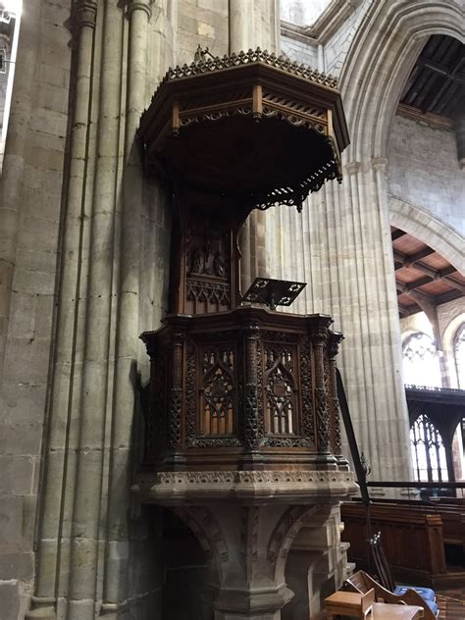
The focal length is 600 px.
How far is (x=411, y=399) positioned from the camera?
16594 mm

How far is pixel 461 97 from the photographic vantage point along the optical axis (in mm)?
18375

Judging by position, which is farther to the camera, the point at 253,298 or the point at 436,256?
the point at 436,256

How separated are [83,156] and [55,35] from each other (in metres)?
1.33

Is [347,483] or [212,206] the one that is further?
[212,206]

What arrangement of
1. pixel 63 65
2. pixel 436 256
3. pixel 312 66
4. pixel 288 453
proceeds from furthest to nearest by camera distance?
pixel 436 256 > pixel 312 66 > pixel 63 65 > pixel 288 453

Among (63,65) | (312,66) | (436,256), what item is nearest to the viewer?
(63,65)

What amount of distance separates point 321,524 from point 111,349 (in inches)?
79.1

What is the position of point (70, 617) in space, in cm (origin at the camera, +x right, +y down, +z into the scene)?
(-104, 198, 386)

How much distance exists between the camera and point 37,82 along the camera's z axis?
521cm

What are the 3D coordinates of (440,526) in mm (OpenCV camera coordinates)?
(2609, 2707, 7508)

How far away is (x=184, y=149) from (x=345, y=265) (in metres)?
9.48

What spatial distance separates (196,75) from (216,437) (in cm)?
258

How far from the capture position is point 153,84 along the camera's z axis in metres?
5.16

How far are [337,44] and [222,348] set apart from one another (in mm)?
13465

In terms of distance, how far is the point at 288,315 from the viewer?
3.86 metres

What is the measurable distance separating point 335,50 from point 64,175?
1222 cm

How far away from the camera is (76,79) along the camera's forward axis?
5.25 m

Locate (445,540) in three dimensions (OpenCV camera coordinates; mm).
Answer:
(3073, 3313, 8641)

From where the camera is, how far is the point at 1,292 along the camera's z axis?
14.7 ft

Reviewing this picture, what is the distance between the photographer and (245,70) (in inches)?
169

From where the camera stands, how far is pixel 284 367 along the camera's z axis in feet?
12.6
